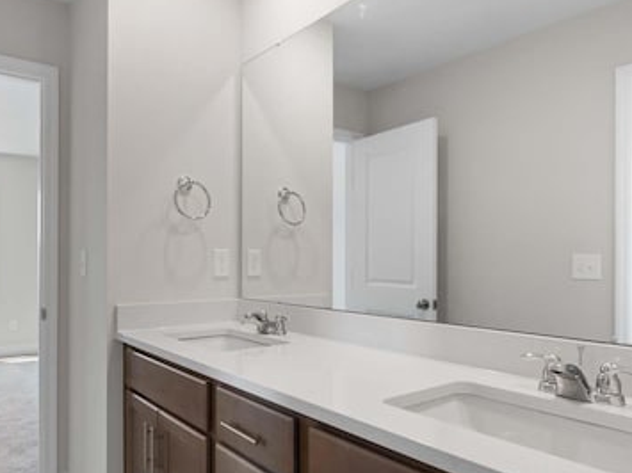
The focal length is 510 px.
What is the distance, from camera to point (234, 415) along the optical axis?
1.35 m

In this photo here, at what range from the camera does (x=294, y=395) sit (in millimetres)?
1157

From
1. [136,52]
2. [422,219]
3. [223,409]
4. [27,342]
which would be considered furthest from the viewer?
[27,342]

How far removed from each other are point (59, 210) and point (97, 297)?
0.64m

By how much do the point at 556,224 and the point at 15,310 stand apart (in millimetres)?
6272

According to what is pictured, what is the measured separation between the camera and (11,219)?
231 inches

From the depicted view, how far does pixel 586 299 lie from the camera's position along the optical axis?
1322mm

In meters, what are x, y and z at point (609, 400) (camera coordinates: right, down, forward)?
(0.62, 0.35, 1.17)

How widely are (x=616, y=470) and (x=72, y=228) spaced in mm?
2287

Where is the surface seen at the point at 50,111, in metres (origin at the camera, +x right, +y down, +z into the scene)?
(-1.32, -0.62, 2.43)

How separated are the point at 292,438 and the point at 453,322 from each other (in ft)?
2.16

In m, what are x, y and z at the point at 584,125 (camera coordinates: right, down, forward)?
(0.65, -0.27, 1.34)

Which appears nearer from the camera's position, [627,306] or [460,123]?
[627,306]

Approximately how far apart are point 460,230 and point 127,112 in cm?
136

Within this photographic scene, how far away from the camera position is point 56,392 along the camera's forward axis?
2.40m

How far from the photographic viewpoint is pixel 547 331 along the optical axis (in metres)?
1.38

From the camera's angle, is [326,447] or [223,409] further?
[223,409]

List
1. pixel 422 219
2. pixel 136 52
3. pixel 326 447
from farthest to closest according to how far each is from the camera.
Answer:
pixel 136 52 > pixel 422 219 > pixel 326 447

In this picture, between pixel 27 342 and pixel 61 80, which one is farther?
pixel 27 342

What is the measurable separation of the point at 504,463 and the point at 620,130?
848mm

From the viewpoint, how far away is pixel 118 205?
6.54 ft

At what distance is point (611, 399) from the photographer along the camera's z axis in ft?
3.84

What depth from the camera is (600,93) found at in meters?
1.31
